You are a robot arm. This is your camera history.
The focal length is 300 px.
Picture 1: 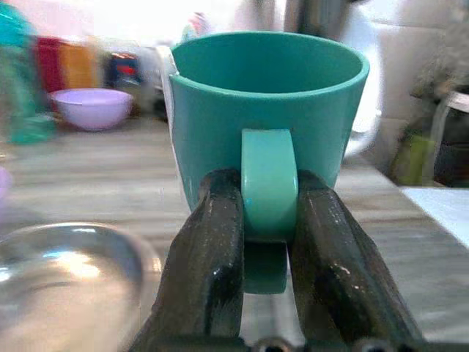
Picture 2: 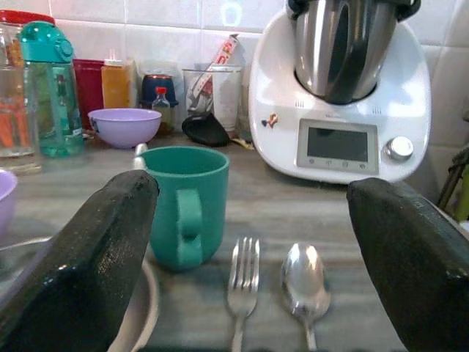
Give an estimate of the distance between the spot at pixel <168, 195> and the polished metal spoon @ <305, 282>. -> The distance is about 4.9 in.
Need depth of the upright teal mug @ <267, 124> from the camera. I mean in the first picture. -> The upright teal mug @ <267, 124> sits about 3.4 in away.
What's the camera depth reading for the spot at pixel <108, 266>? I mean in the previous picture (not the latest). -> Around 9.5 in.
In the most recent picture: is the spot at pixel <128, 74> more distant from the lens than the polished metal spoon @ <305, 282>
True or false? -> True.
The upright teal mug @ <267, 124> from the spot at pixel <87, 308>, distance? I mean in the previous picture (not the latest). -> About 8.2 in, straight-line.
